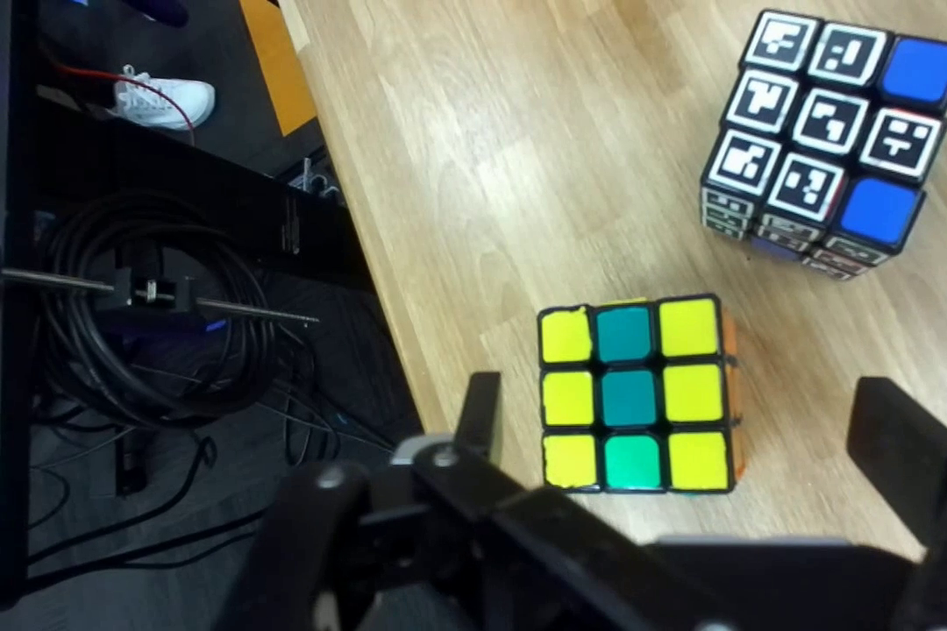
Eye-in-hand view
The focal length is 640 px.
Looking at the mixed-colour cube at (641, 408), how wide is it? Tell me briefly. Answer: Side to side, the width of the mixed-colour cube at (641, 408) is about 54 millimetres.
